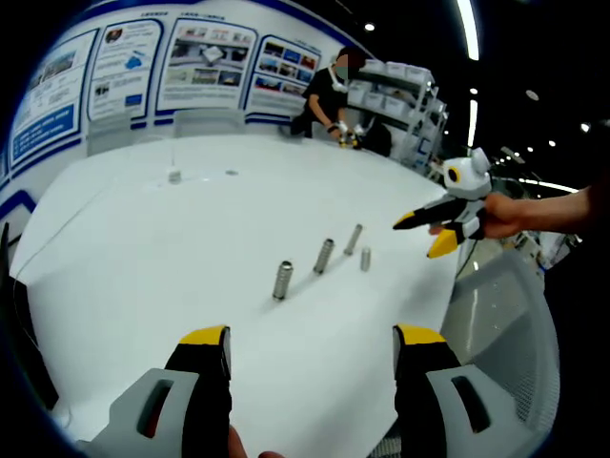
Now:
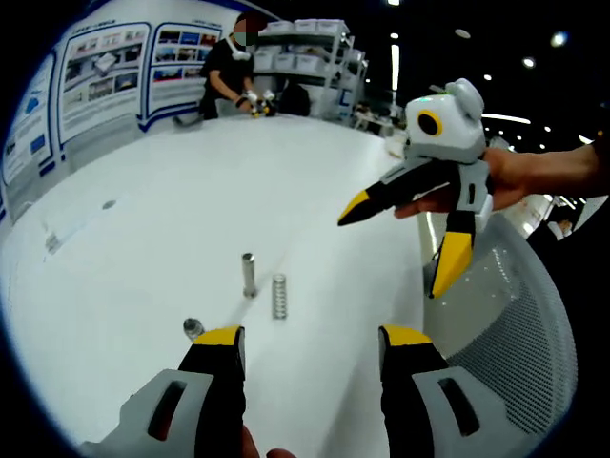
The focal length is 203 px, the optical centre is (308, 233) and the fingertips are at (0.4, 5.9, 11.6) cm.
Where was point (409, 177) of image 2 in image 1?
[440, 207]
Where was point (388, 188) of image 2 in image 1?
[427, 212]
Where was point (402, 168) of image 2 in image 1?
[438, 201]
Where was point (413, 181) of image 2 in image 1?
[442, 210]
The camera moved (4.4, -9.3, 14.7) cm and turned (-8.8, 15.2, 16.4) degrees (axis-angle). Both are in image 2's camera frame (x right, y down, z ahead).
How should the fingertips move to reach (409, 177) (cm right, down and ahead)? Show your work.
Match in image 1: (440, 207)
Lens distortion: too large to triangulate
Depth ≈ 19.2 cm
Right of the camera ≈ 10.8 cm
Down from the camera ≈ -5.9 cm
Offset = (right, down, depth) - fingertips = (10.8, -5.9, 19.2) - (0.4, 5.9, 11.6) = (10.4, -11.8, 7.6) cm
Would closing now pinch that exact spot? no
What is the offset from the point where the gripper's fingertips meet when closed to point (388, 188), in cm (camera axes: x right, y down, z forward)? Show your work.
Match in image 1: (427, 212)
Lens distortion: too large to triangulate
Depth ≈ 20.3 cm
Right of the camera ≈ 8.6 cm
Down from the camera ≈ -4.9 cm
Offset = (right, down, depth) - fingertips = (8.6, -4.9, 20.3) - (0.4, 5.9, 11.6) = (8.2, -10.8, 8.7) cm
Would closing now pinch that exact spot? no
